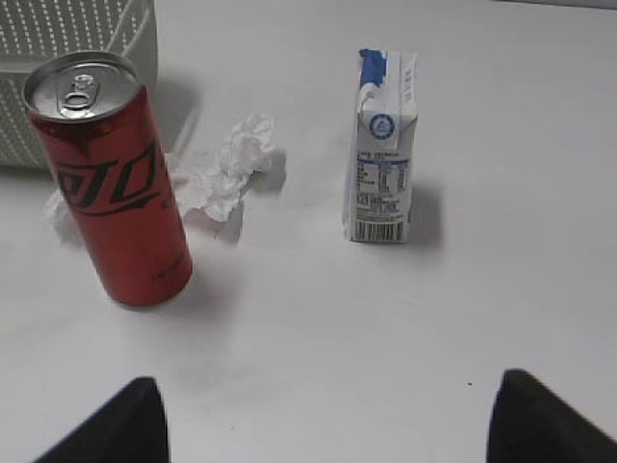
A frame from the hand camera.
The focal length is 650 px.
Prompt: For the gripper to line up with the can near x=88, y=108, what vertical move in the gripper frame is needed?
Response: 0.027 m up

Prompt: Please say if the can is on the left or right of the tool.
Response: left

Prompt: Find the distance between the can and the camera.
Response: 0.293 m

